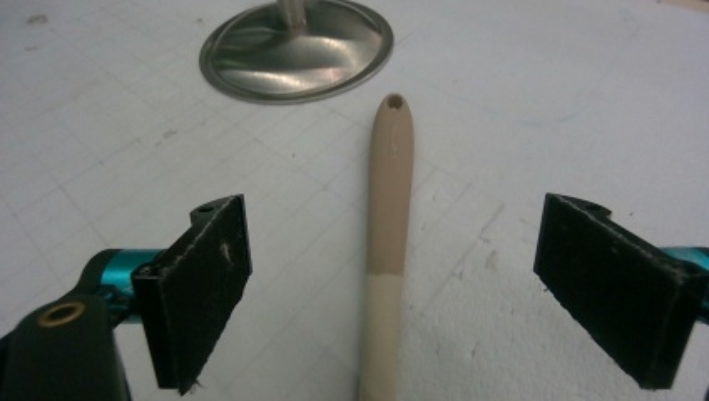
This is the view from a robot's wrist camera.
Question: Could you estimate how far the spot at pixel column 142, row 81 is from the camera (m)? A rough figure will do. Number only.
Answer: 0.26

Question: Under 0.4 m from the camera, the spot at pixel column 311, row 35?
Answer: yes

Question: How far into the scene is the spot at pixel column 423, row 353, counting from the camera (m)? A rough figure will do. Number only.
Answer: 0.14

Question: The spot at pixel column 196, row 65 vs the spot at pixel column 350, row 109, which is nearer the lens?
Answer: spot at pixel column 350, row 109

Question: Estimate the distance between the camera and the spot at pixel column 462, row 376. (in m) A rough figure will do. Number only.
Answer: 0.14

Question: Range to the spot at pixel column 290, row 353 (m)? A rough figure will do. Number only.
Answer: 0.14

